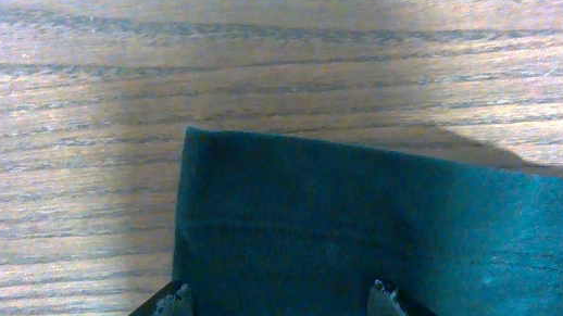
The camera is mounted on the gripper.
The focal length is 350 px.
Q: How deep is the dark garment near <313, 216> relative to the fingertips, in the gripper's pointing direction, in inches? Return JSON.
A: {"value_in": 0.4}
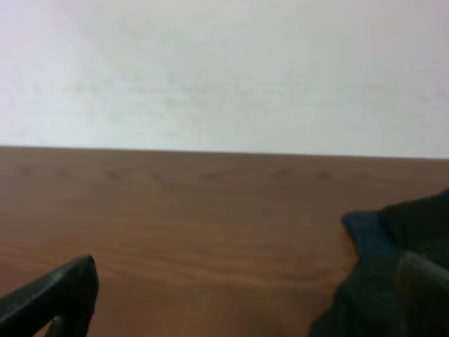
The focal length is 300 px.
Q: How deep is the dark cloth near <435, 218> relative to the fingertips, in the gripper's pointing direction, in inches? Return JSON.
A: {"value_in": 10.2}
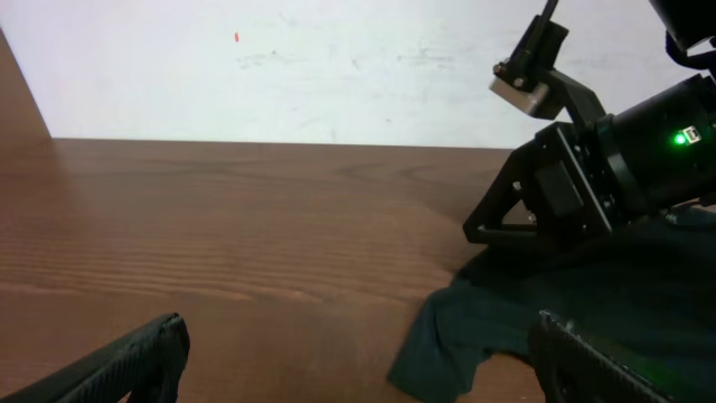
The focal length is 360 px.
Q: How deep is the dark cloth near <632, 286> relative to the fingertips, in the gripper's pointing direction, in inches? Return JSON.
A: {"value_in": 7.7}
